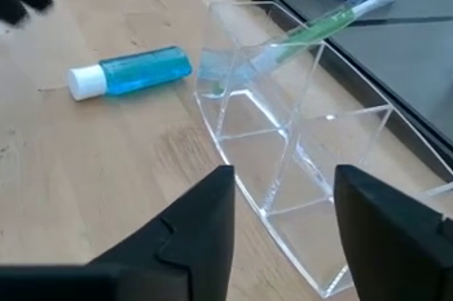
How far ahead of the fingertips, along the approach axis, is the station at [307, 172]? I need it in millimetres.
165 mm

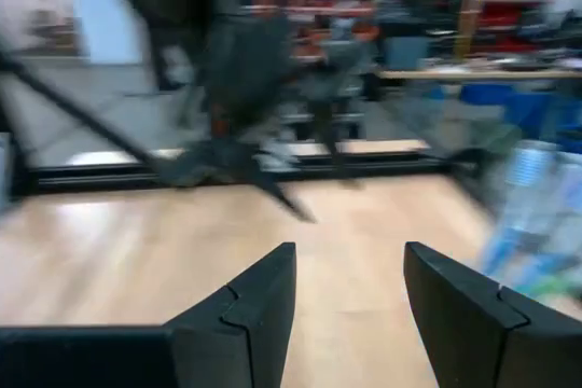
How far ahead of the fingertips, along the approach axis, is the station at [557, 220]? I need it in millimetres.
152 mm

